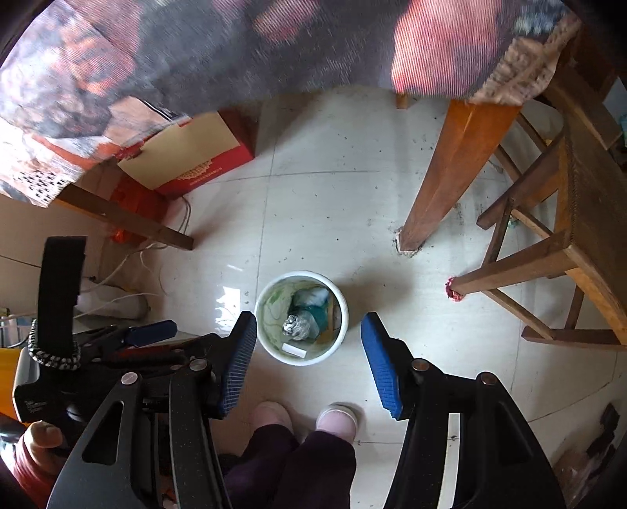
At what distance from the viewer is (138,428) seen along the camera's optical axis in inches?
1.80

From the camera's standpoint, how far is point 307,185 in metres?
0.70

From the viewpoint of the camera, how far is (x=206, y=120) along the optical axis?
1.710 feet

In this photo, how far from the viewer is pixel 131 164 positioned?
557 mm

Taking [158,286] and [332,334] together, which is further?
[158,286]

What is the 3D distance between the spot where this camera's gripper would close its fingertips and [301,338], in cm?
39.0

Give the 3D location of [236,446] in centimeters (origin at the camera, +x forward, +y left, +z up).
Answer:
(58.6, 22.7, -61.3)

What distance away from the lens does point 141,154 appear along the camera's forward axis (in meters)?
0.54

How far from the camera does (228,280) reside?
2.280 feet

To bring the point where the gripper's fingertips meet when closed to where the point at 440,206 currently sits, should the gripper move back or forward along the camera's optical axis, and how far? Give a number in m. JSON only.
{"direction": "forward", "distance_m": 0.166}

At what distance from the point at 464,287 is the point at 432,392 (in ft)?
1.66

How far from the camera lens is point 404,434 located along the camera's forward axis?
0.50 m

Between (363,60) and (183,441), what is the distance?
6.40 inches

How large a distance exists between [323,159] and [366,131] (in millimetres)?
178

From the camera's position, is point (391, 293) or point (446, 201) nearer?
point (446, 201)

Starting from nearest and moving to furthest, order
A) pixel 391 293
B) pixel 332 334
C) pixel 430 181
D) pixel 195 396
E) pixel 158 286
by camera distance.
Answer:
pixel 195 396 → pixel 430 181 → pixel 332 334 → pixel 391 293 → pixel 158 286

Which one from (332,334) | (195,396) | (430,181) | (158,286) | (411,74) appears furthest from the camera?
(158,286)

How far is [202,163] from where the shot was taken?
2.264 feet

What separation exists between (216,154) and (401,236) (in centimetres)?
59.5

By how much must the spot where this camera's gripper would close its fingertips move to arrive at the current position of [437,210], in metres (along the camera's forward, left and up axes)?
(0.182, -0.189, 0.107)

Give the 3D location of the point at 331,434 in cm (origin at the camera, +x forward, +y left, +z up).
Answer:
(48.2, -6.3, -43.6)

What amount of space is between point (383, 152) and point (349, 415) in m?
0.75

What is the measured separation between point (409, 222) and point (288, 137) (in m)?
0.52

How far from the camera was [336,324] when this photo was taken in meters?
0.54

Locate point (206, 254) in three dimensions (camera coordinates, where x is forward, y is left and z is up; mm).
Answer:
(731, 320, 14)

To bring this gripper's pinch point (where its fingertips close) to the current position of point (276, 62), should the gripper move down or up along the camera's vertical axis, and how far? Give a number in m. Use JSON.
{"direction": "up", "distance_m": 0.135}

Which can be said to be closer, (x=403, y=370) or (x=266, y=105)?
(x=403, y=370)
